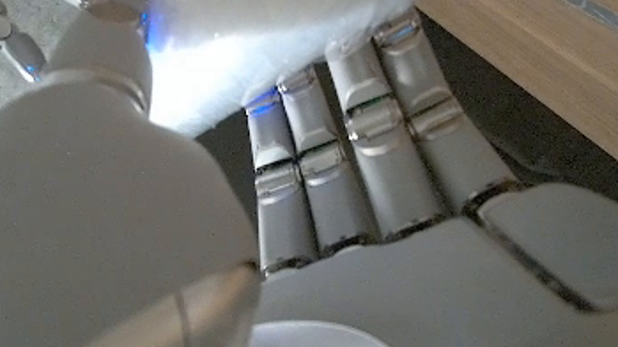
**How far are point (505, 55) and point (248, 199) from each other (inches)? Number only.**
19.6

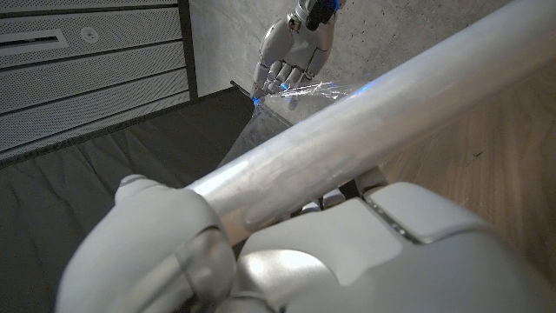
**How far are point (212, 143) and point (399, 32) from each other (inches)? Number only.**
31.2

